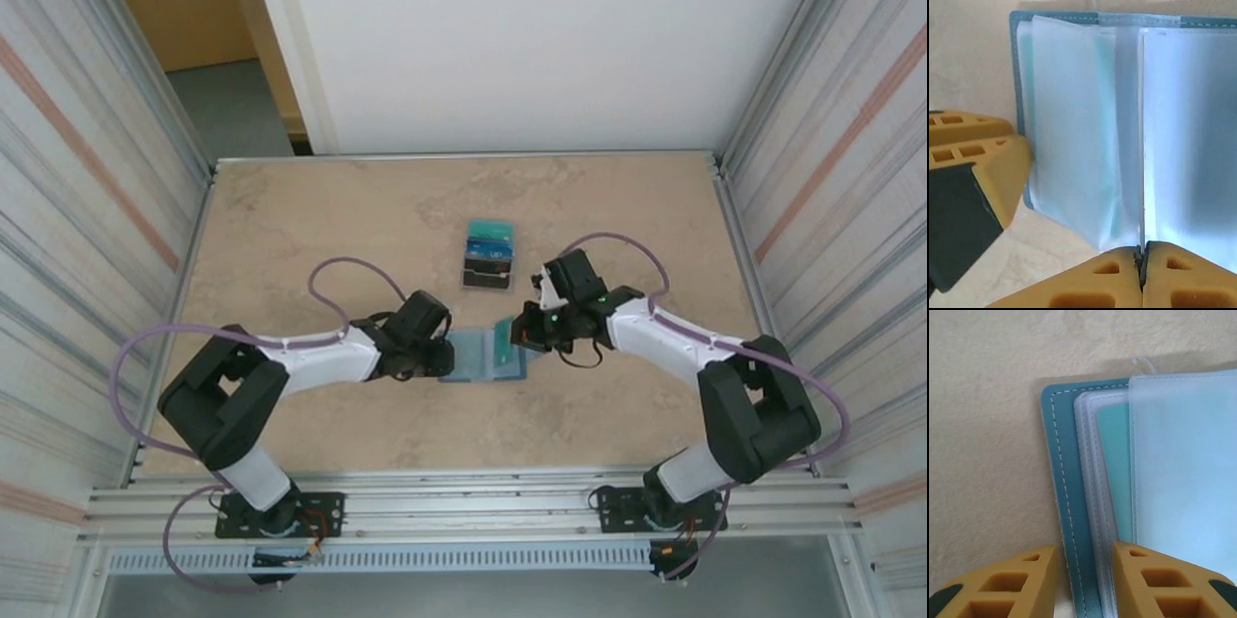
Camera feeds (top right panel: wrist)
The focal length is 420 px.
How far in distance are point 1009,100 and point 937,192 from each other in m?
0.077

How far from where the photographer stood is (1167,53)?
143mm

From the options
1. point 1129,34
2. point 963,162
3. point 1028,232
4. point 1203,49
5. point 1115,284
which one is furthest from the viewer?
point 1028,232

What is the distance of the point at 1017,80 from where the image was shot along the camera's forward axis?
0.704ft

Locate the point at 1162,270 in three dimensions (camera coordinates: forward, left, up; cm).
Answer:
(7.9, -1.5, -2.2)

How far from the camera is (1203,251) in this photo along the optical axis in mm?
157

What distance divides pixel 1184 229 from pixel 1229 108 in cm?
5.3

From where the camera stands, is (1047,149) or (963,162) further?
(1047,149)

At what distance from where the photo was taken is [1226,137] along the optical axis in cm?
13.6

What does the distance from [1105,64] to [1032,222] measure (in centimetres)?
12.1

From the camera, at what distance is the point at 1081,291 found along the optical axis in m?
0.075

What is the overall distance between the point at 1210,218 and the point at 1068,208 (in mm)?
74

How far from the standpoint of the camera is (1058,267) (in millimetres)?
242

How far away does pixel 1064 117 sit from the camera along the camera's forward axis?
7.31 inches

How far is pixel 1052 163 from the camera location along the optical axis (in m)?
0.204

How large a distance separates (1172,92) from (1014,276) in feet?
0.589

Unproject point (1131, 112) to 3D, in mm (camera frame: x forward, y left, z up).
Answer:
(162, -19, 16)

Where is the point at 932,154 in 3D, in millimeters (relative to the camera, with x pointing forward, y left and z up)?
(188, 62, 0)

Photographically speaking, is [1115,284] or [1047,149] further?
[1047,149]

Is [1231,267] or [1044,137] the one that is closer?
[1231,267]

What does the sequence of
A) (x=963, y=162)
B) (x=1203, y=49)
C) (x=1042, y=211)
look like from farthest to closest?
1. (x=1042, y=211)
2. (x=963, y=162)
3. (x=1203, y=49)

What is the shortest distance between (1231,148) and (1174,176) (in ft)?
0.089

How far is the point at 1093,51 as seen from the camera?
0.160m
